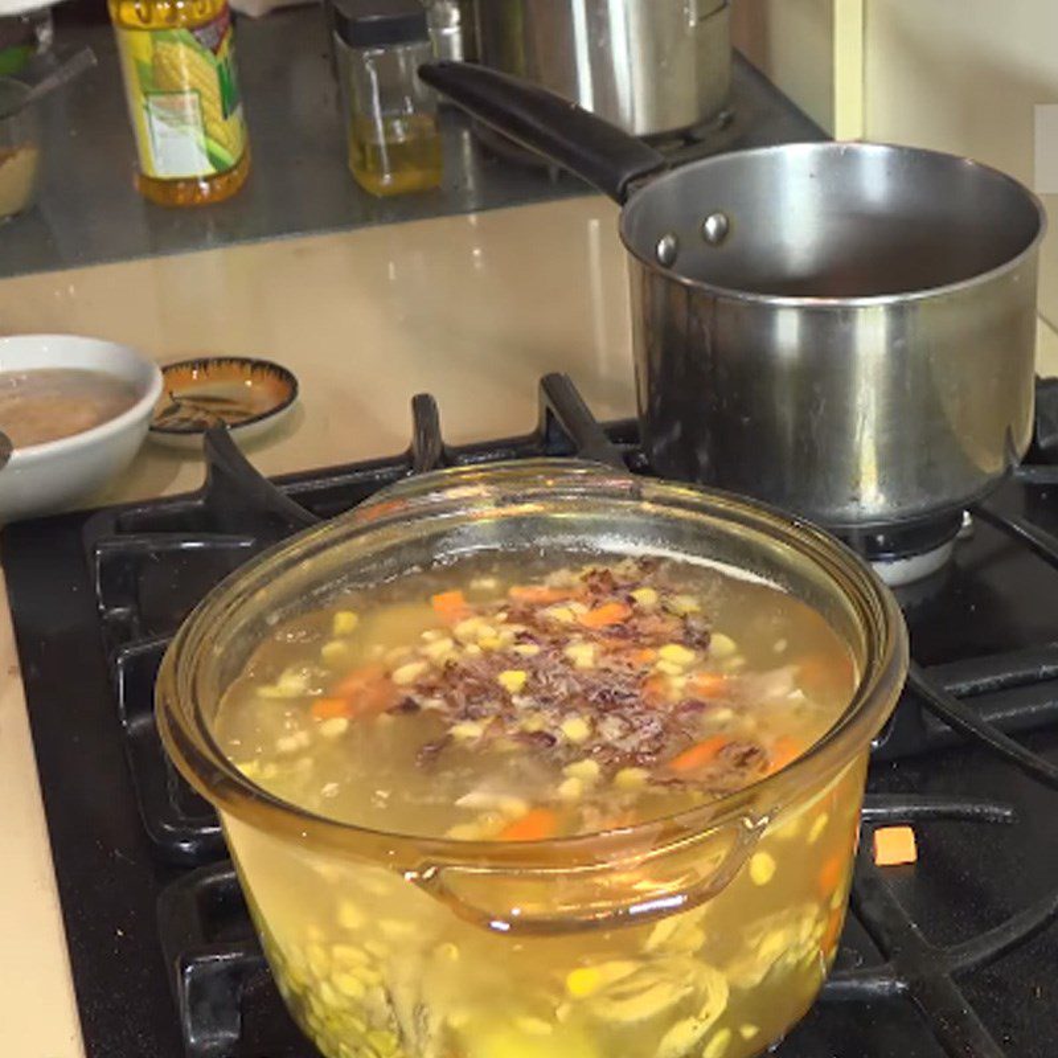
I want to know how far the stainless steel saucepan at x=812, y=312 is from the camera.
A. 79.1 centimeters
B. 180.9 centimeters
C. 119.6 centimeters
C.

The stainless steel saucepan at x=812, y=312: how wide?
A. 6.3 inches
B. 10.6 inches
A.

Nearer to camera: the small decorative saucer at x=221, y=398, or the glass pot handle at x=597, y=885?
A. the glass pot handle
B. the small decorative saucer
A.

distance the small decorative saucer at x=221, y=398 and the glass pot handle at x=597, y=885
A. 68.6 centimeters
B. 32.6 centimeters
A.

